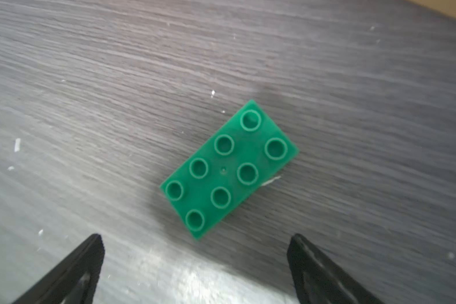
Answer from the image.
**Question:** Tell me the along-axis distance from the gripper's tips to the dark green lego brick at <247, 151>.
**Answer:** 1 cm

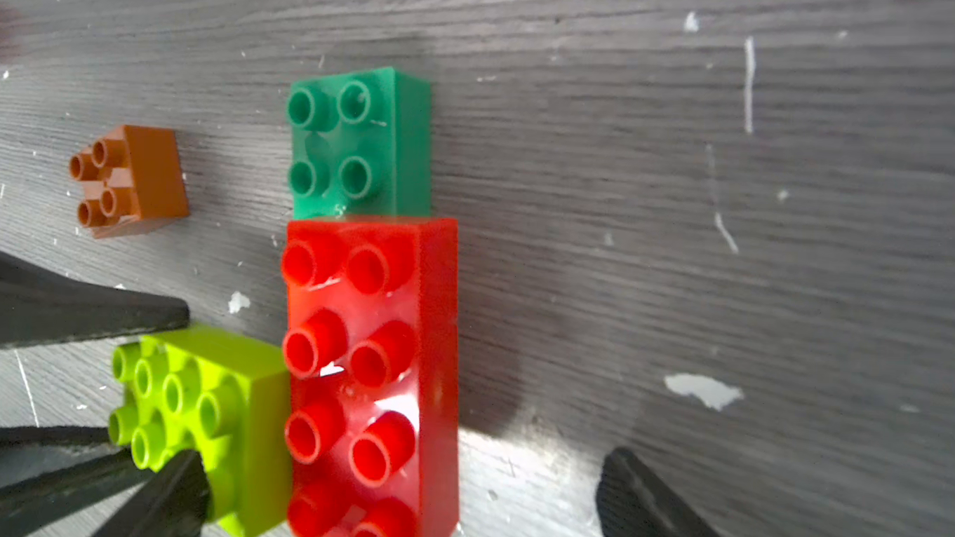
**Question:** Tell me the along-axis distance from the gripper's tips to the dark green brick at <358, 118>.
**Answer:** 4 cm

